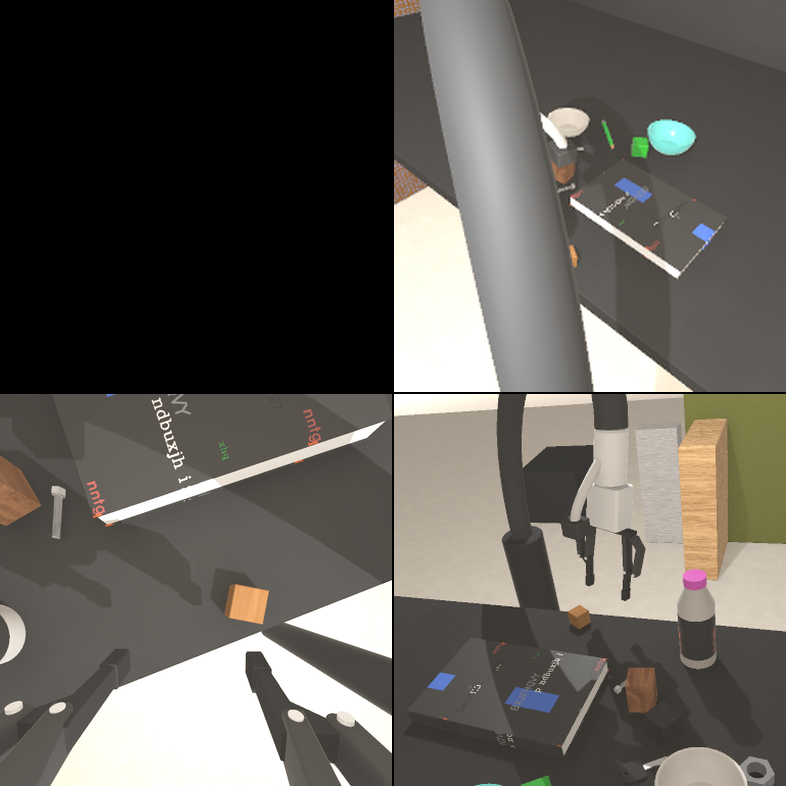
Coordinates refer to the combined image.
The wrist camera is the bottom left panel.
Operator: Can you tell how far the block at (247, 603) is from the camera (cm)?
Robot: 14.9
Operator: The spot at pixel (76, 472) — depth (cm)?
Robot: 17.5
Operator: what is distance of the bolt at (57, 510) to the camera
Answer in cm.
Robot: 16.8
Operator: From this vantage point, how far off is the spot at pixel (142, 480) (cm)?
Robot: 15.3
Operator: Is distance camera to the spot at pixel (374, 412) smaller than 30 cm?
Robot: yep
Operator: Need depth of the spot at pixel (121, 590) from the camera. Answer in cm.
Robot: 17.4
Operator: At what distance from the camera does the spot at pixel (76, 494) appear (cm)?
Robot: 17.5
